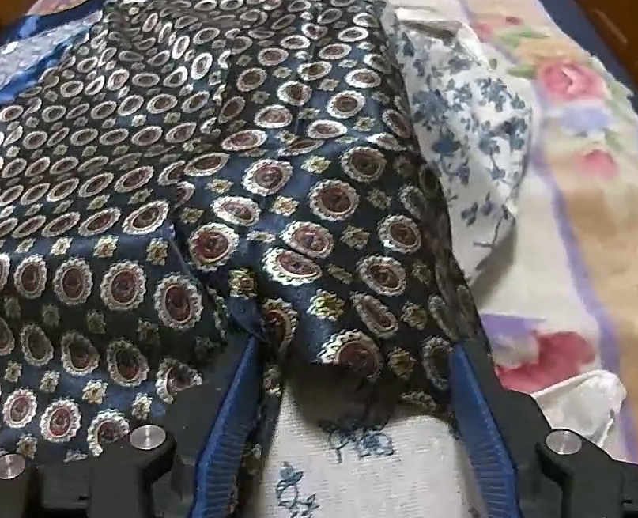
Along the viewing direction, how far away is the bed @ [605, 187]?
Looks like 482 millimeters.
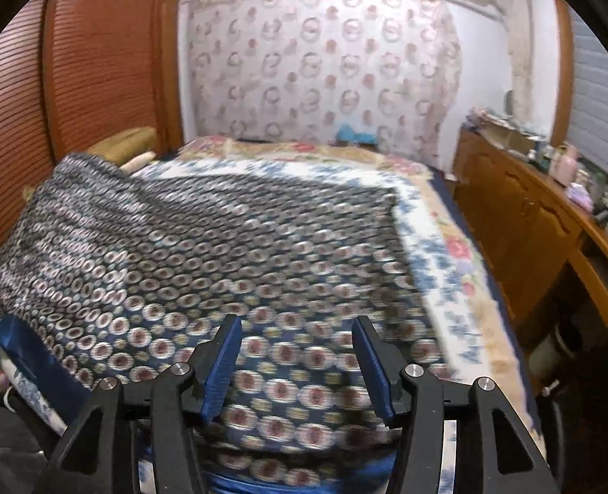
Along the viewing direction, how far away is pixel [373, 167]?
Looks like 1238 millimeters.
